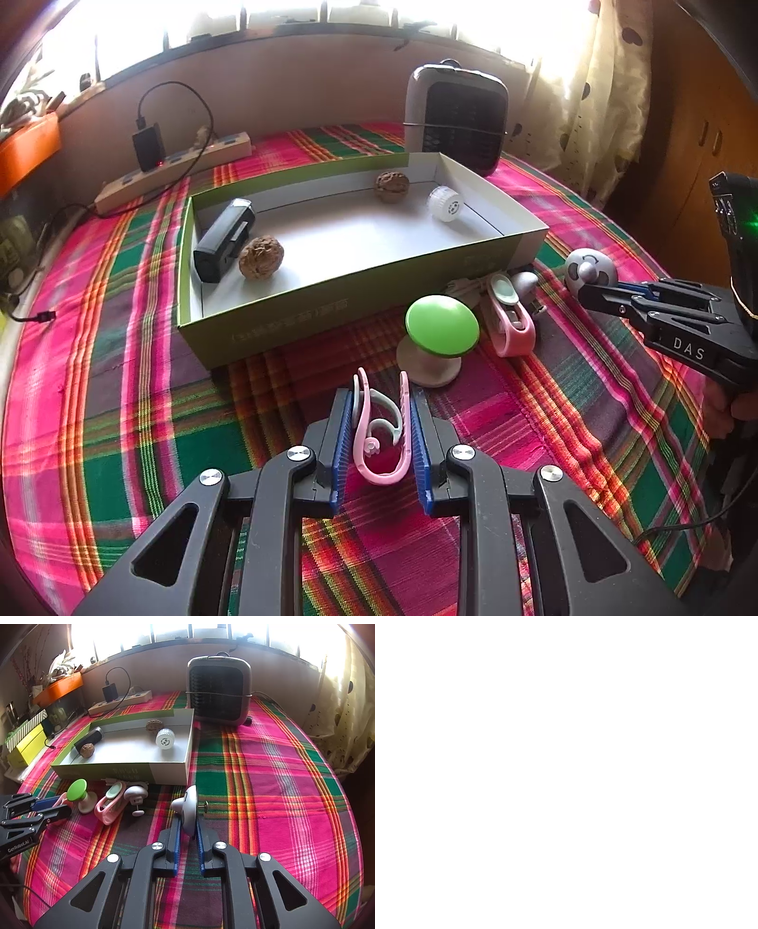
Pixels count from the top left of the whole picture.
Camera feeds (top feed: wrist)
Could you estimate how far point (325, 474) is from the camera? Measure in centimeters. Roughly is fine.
about 7 cm
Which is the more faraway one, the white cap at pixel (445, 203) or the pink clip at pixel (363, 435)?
the white cap
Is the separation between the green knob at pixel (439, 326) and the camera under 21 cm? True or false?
true
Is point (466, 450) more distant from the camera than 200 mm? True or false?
false
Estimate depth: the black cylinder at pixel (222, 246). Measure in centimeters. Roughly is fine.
about 16 cm
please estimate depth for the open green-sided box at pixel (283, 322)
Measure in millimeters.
about 132 mm
